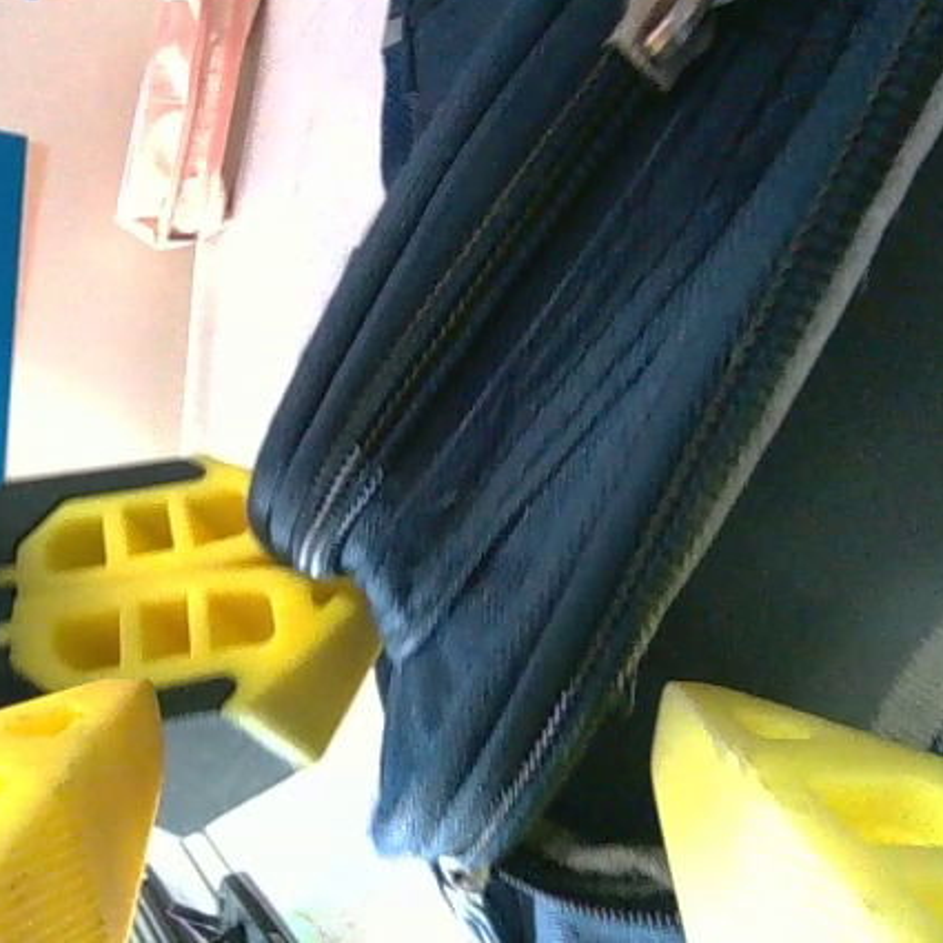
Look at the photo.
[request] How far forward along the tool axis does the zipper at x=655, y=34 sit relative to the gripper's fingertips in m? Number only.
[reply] 0.012
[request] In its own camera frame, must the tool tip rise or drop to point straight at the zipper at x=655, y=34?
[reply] up
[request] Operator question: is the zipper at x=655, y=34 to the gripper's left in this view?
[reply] no
